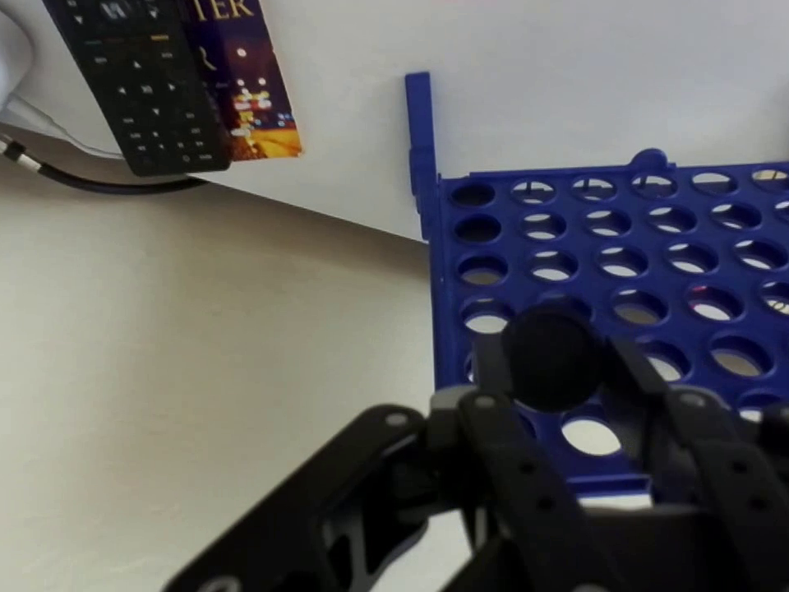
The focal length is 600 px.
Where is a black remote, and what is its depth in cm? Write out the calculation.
Location: (125, 34)
Endpoints: (98, 103), (192, 54)
Size in pixels = sqrt((192 - 98)^2 + (103 - 54)^2) = 106 px
Actual size ≈ 5.5 cm
Depth = focal length * actual size / size in pixels = 600 * 5.5 / 106 = 31.1 cm
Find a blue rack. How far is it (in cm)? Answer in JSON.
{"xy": [768, 268], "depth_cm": 27.6}
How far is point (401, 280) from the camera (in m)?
0.464
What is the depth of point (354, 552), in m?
0.100
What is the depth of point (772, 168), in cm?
33.2
